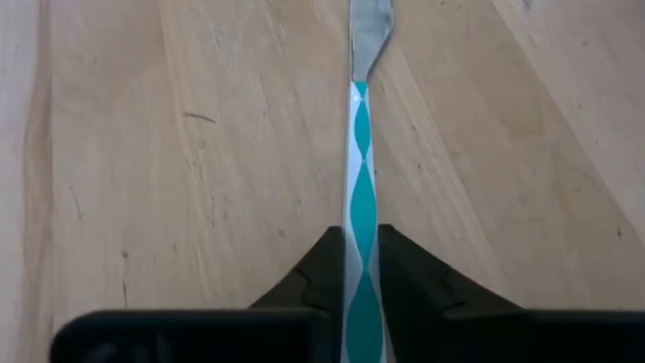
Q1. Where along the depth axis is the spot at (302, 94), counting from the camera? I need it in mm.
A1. 98 mm

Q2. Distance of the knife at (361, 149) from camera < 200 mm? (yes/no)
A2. yes

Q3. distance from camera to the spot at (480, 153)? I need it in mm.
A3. 92 mm

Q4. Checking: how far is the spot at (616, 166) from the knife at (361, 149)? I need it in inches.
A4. 2.8 in

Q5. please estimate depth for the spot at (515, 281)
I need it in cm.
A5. 8.3 cm

